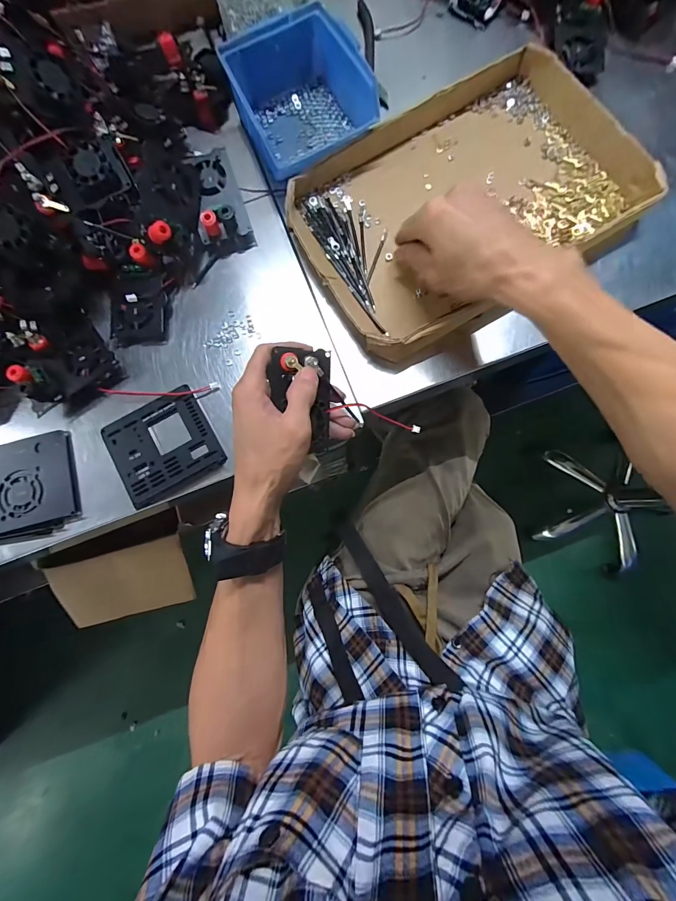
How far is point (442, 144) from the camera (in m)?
0.35
